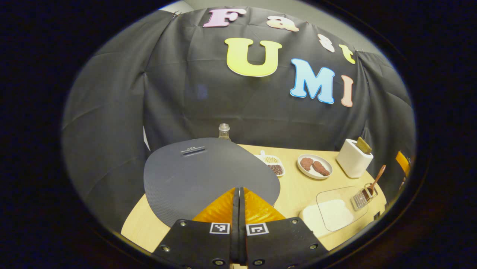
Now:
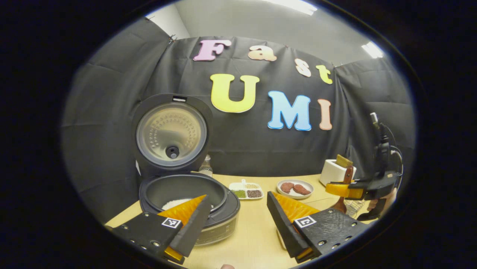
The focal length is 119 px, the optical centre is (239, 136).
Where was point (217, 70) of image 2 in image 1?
[232, 35]
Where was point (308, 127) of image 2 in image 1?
[331, 101]
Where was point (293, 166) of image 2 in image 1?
[312, 139]
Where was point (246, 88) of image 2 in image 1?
[267, 53]
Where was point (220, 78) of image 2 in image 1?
[237, 41]
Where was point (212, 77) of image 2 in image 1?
[227, 40]
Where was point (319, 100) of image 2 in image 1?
[342, 76]
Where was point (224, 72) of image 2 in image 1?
[241, 36]
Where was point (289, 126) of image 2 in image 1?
[312, 96]
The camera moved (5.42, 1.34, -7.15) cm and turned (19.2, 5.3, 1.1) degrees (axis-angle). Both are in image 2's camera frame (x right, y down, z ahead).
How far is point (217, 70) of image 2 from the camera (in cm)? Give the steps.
In image 1: (232, 35)
Lens distortion: too large to triangulate
Estimated depth ~ 79.5 cm
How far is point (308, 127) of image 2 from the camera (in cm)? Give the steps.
In image 1: (331, 101)
Lens distortion: too large to triangulate
Estimated depth ~ 86.8 cm
